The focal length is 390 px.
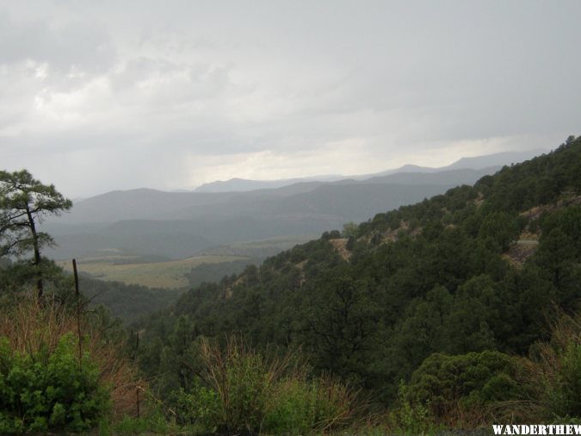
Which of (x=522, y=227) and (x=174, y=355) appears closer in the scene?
(x=174, y=355)

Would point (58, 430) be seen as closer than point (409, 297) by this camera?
Yes

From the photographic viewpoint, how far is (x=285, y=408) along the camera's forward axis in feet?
14.9

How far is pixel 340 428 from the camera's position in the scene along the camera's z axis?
5.05 m

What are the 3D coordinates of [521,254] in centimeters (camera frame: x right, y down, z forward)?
(1879, 301, 3380)

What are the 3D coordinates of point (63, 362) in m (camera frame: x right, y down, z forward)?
(-2.44, 1.55, 4.07)

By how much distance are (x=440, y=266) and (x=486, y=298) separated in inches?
386

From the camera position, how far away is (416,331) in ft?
79.5

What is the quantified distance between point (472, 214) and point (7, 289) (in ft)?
151

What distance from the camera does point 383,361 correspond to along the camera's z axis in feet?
76.6

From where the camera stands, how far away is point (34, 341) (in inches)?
180

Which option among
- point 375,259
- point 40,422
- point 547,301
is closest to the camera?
point 40,422

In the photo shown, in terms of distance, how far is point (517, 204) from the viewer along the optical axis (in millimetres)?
46245

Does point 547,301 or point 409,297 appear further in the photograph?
point 409,297

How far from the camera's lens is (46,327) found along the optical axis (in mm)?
4822

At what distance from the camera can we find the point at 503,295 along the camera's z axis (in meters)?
24.4

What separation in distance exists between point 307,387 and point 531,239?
38.0 m

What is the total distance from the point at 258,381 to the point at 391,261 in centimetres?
3815

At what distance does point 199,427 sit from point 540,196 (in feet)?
158

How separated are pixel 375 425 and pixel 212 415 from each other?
96.8 inches

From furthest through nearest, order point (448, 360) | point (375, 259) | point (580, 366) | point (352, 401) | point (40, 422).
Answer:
point (375, 259)
point (448, 360)
point (352, 401)
point (580, 366)
point (40, 422)

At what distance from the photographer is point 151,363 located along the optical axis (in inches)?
1296

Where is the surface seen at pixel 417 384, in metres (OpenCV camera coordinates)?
(4.37, 5.81, 14.12)
